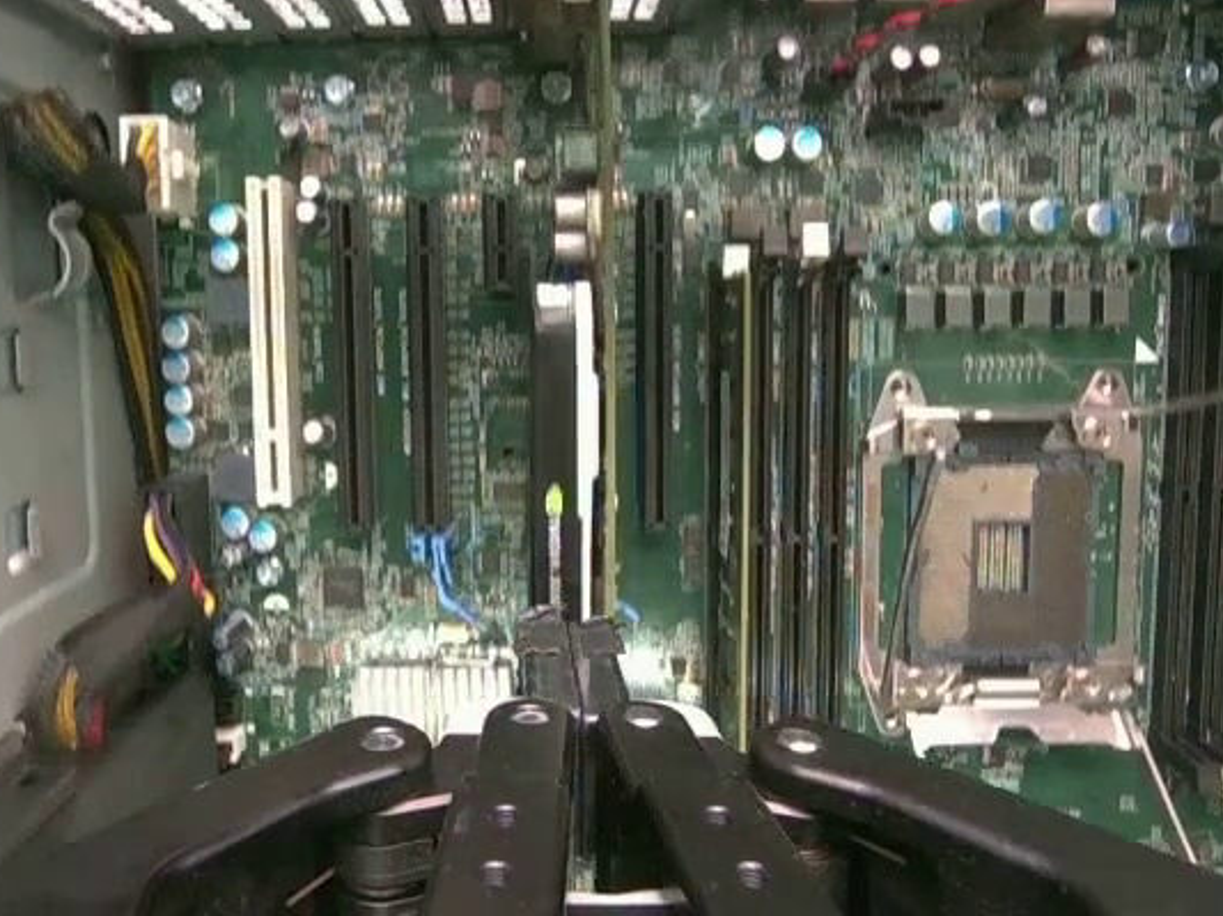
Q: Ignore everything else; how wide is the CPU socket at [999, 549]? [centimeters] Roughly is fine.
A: 8 centimetres
